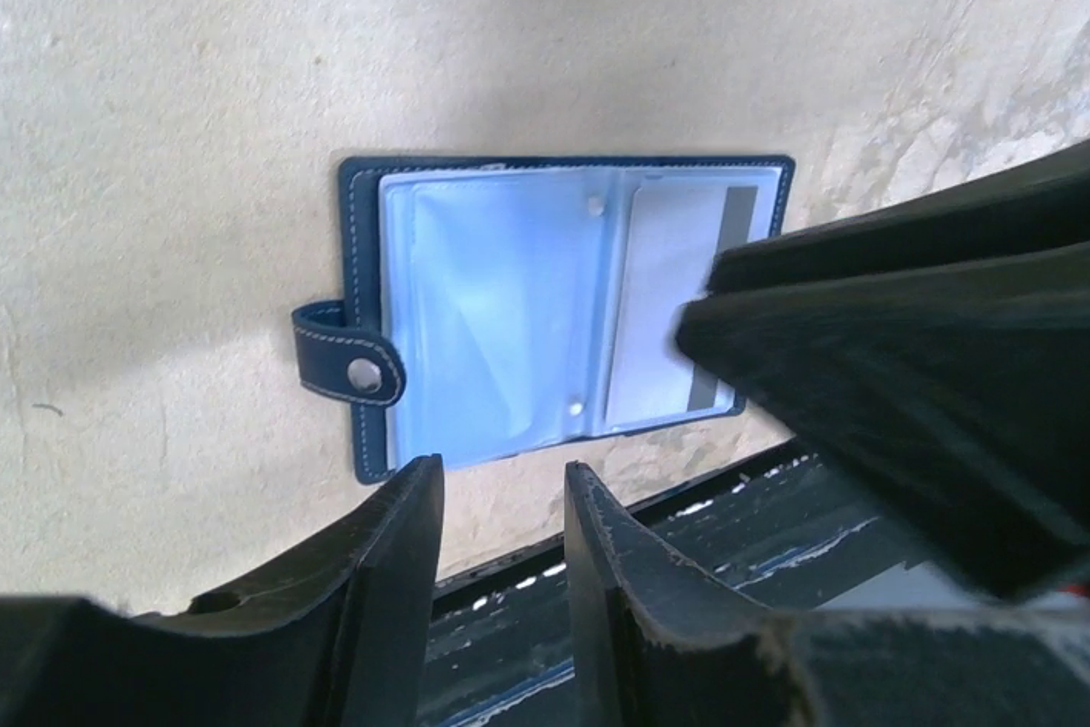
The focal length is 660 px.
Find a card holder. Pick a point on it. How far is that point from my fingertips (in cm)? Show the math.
Where the fingertips would meet: at (501, 472), depth ≈ 14.8 cm
Card holder: at (529, 262), depth ≈ 20.2 cm
Forward = object depth - fingertip depth = 20.2 - 14.8 = 5.4 cm
Right of the fingertips ≈ 0.5 cm
Down from the fingertips ≈ -5.5 cm
Total distance = √(forward² + right² + down²) = √(5.4² + 0.5² + (-5.5)²) = 7.7 cm
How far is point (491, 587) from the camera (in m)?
0.266
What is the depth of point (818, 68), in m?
0.224
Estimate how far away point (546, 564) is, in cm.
27.3
